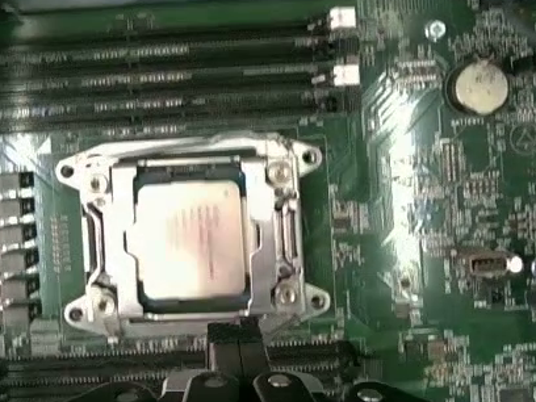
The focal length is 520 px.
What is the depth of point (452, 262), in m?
0.201
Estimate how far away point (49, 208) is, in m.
0.203
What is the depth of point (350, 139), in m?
0.202
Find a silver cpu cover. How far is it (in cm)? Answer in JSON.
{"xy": [191, 230], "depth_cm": 19.5}
